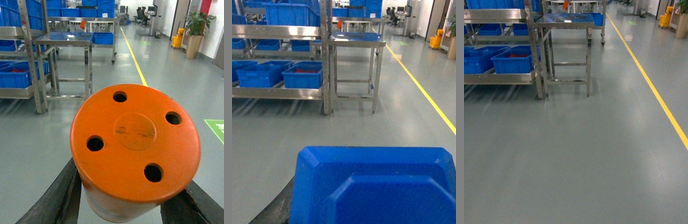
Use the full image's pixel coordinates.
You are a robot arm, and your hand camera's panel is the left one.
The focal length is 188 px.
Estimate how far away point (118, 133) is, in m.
0.065
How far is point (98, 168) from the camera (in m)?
0.063
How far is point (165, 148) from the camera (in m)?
0.064
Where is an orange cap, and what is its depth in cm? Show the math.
Position in the image: (135, 140)
Edge pixels: (71, 129), (200, 158)
Size in pixels = sqrt((200 - 71)**2 + (158 - 129)**2) = 132 px
Physical size ~ 4.6 cm
Distance from the camera = focal length * physical size / size in pixels = 188 * 4.6 / 132 = 6.6 cm
